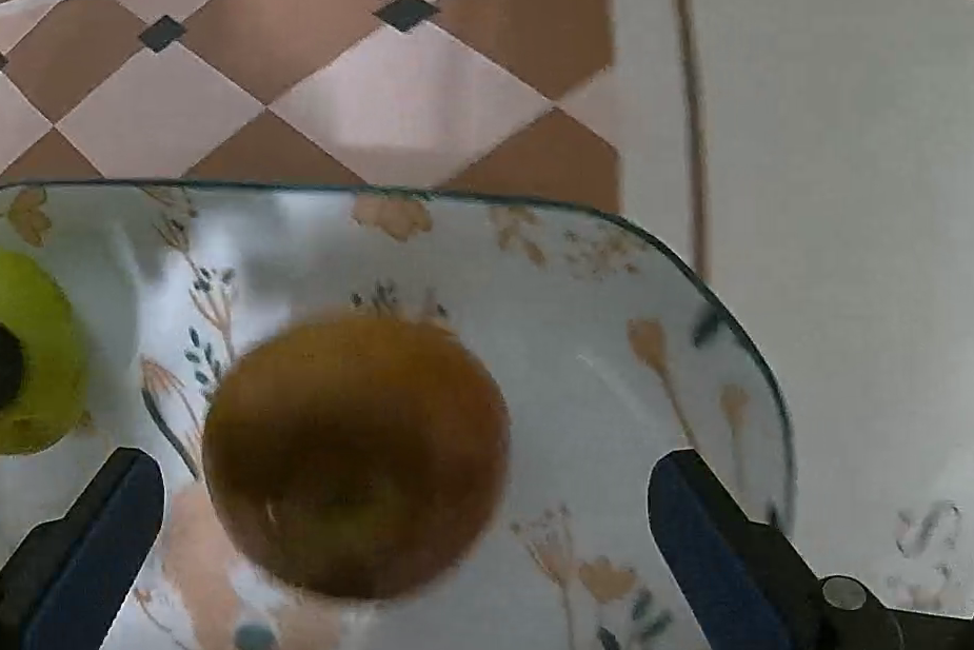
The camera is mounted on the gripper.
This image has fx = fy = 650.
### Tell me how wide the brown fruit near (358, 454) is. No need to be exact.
A gripper closing on the brown fruit near (358, 454) needs an opening of about 58 millimeters.

